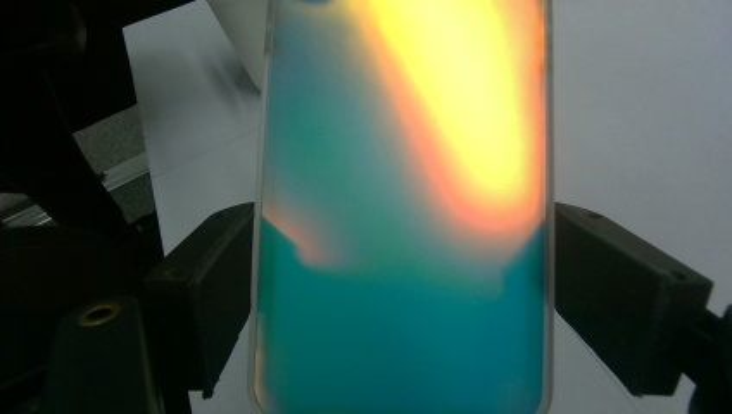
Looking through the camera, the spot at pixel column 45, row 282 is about 25.6 cm away.
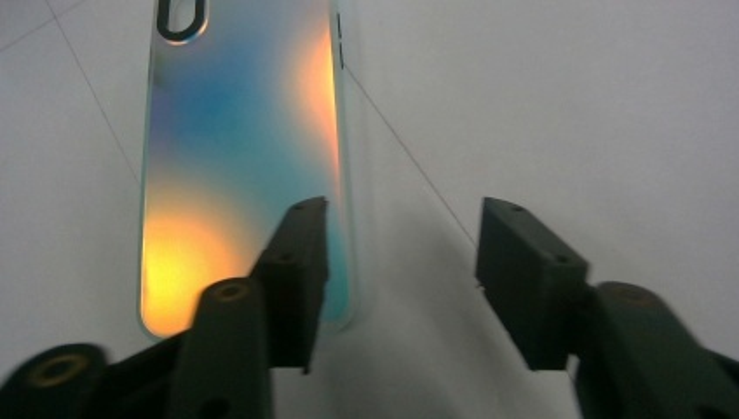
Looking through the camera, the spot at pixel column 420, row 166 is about 13.2 cm away.
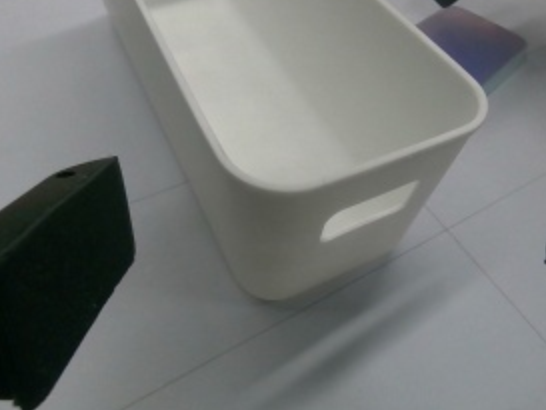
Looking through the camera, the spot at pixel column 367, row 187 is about 13.0 cm away.
